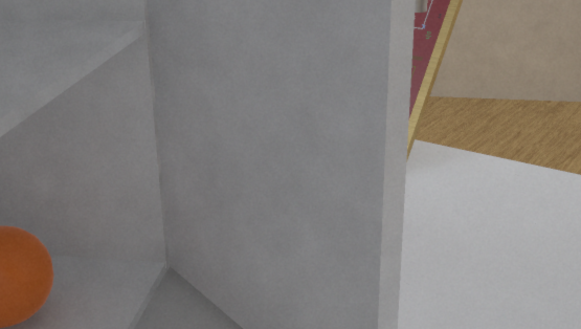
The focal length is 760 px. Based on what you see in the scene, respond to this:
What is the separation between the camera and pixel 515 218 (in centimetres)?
65.7

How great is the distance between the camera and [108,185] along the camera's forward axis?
0.555m

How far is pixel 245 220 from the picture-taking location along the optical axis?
0.463m

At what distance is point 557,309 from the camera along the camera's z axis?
52.7cm

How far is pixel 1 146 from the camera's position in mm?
555

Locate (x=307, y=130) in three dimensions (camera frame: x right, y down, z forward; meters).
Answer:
(0.009, -0.017, 0.387)

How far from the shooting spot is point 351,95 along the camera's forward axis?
0.352 m

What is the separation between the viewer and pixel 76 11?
507mm

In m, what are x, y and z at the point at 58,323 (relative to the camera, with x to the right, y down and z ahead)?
(-0.154, 0.105, 0.501)

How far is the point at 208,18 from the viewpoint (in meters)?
0.441

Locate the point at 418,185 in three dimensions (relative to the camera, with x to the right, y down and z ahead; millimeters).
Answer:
(122, 20, 722)

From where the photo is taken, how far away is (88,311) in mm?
514
